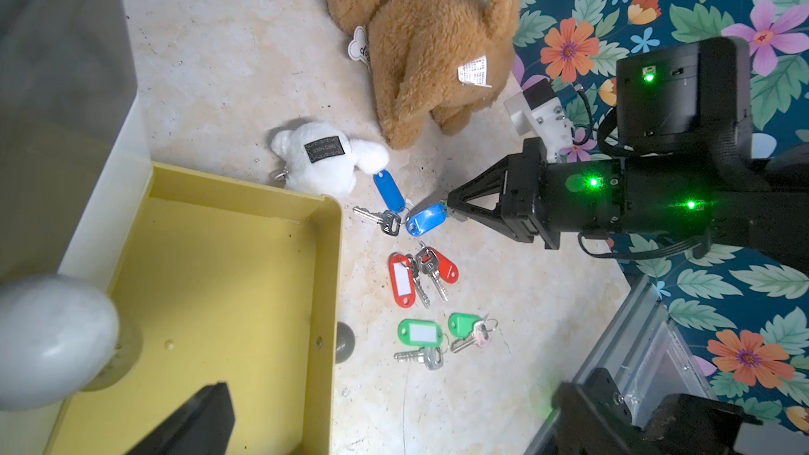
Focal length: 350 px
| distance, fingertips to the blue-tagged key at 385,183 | 28cm. |
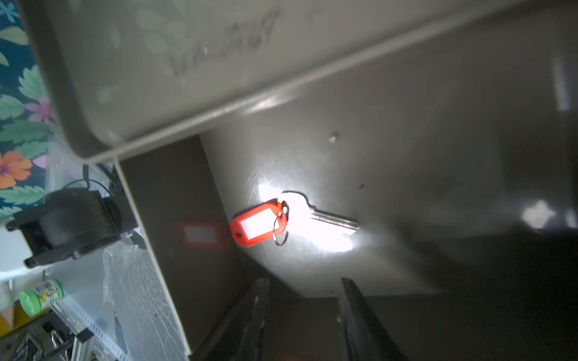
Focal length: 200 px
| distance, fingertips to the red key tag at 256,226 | 6cm. |
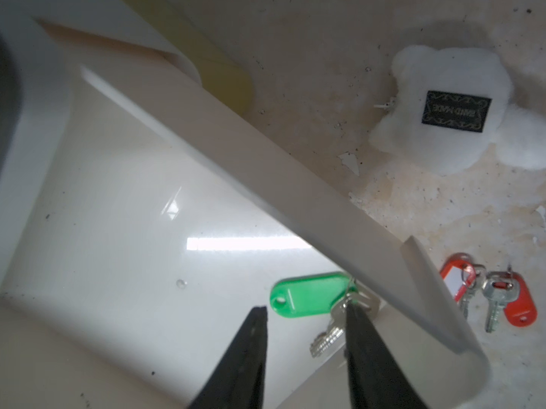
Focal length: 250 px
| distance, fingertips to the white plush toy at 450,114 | 12cm. |
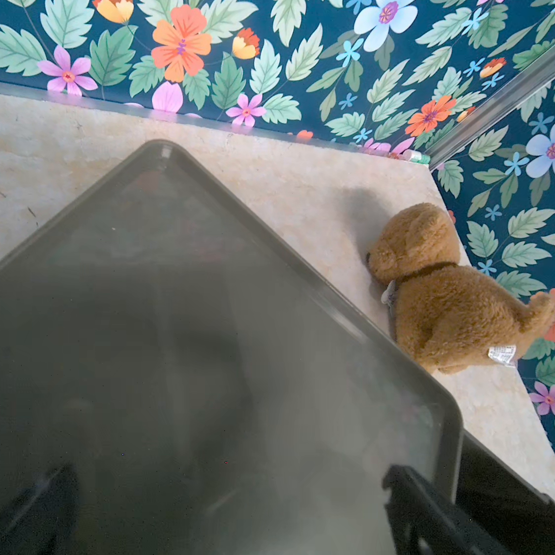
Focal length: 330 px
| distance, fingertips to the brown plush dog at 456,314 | 41cm. |
